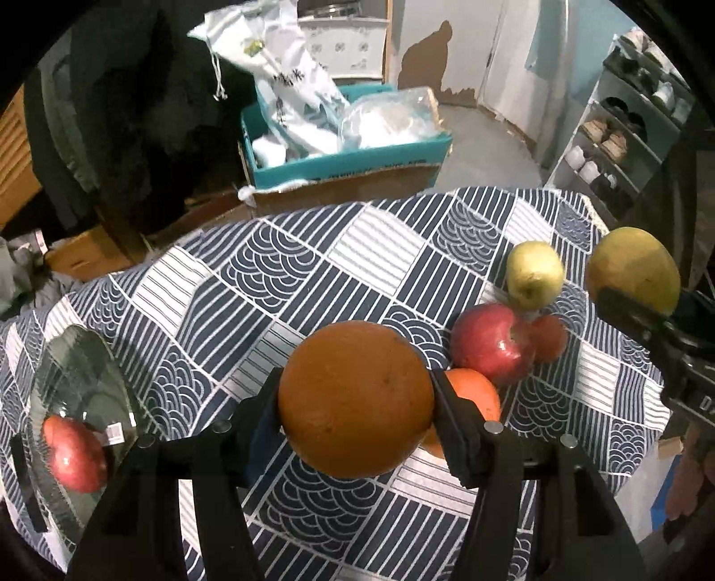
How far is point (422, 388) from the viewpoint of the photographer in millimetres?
91

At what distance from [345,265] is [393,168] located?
267mm

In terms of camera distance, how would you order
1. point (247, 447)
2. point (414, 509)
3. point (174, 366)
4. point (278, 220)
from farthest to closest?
point (278, 220) > point (174, 366) > point (414, 509) > point (247, 447)

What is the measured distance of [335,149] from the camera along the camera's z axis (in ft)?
1.367

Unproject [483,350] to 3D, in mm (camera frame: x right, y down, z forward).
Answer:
(94, 36, 185)

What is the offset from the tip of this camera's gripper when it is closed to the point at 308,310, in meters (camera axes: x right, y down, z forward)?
(-0.040, -0.027, 0.103)

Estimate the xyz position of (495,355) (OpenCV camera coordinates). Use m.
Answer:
(0.102, 0.040, 0.180)

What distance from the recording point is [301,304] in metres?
0.234

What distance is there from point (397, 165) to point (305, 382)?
0.431 meters

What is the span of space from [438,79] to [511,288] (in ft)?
5.388

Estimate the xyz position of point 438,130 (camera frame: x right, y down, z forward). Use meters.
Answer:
(0.142, -0.294, 0.391)

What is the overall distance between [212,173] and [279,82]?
0.349 m

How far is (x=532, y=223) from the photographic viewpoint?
299 mm

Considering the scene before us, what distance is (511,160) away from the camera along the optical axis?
1067mm

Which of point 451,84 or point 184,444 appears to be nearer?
point 184,444

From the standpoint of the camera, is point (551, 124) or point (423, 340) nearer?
point (423, 340)

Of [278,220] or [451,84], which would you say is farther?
[451,84]

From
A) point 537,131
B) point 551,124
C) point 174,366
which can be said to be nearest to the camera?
point 174,366

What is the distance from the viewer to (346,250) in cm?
25.5

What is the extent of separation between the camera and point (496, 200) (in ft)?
0.975

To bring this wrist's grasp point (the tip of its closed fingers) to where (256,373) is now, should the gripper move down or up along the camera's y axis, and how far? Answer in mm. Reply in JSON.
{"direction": "down", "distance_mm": 21}

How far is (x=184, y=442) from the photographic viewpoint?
65 millimetres

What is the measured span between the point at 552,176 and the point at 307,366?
134.8 cm

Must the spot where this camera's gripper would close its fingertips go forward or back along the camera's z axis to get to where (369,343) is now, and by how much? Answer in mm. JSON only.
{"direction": "back", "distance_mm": 37}

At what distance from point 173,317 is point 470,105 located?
1.959 m

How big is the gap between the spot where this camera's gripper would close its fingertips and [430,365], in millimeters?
117

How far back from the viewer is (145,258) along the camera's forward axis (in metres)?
0.676
